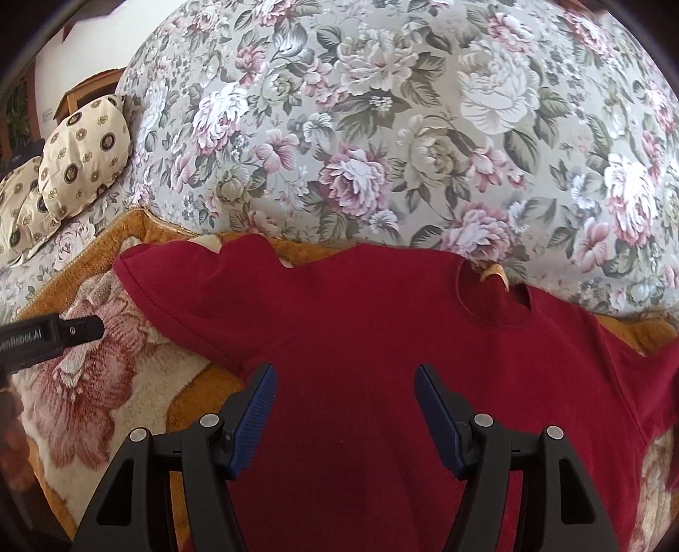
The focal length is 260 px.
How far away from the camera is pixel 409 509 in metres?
0.112

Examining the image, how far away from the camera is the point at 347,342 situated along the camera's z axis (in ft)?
0.662

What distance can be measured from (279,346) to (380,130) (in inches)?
9.64

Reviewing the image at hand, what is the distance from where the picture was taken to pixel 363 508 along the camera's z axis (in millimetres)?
115

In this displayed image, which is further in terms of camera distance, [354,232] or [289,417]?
[354,232]

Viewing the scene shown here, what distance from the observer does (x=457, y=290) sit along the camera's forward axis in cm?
25.0

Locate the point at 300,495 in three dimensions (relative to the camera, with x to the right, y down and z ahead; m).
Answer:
(-0.024, 0.113, 0.122)

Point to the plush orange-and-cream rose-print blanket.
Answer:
(84, 407)

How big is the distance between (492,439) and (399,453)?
9.3 centimetres

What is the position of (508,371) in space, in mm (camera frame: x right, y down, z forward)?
(132, 56, 172)

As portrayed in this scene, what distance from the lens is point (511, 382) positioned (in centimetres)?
16.5

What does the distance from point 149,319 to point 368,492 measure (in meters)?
0.269

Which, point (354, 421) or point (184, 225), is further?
point (184, 225)

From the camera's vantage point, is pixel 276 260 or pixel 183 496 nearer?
pixel 183 496

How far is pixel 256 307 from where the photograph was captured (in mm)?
219

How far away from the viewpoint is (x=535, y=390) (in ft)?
0.514

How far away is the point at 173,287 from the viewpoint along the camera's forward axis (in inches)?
10.10

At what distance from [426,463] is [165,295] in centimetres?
29.7
